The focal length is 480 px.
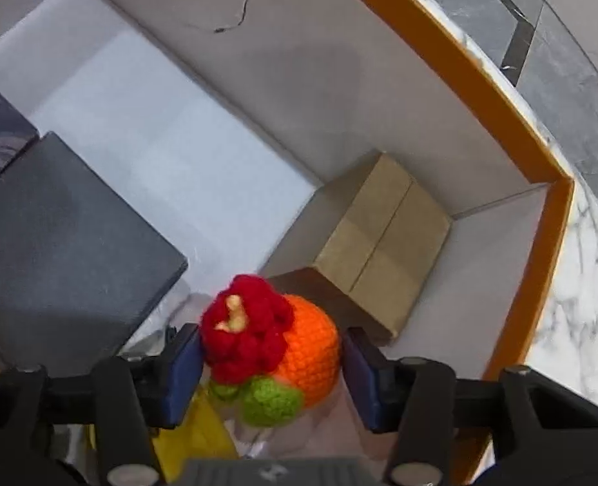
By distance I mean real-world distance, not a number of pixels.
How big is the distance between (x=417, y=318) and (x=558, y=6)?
1434mm

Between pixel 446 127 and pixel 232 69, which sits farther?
pixel 232 69

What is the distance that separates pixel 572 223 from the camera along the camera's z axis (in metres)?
0.325

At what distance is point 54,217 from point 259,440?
0.120 metres

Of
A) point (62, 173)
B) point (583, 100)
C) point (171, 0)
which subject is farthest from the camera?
point (583, 100)

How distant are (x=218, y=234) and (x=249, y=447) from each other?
90 mm

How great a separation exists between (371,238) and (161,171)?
0.088 meters

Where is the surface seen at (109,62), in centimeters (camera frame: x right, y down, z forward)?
(-8.1, -7.7, 18.5)

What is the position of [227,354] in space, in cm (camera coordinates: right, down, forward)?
(-1.8, 2.8, 11.7)

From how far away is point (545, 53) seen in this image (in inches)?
43.59

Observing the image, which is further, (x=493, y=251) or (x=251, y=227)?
(x=251, y=227)

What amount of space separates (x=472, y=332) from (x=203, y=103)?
14.4 centimetres

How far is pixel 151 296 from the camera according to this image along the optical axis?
0.161 meters

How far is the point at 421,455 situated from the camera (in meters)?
0.063

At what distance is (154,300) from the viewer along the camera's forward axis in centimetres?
16.2

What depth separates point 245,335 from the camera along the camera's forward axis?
11.7 cm

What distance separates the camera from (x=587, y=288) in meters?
0.323

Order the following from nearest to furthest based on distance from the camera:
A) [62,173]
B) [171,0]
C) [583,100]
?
[62,173]
[171,0]
[583,100]

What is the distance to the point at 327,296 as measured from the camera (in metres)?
0.168

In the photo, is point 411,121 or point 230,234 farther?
point 230,234

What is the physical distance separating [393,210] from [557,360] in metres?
0.208

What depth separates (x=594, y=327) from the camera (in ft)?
1.052

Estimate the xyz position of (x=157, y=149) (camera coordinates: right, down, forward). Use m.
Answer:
(-0.058, -0.038, 0.190)
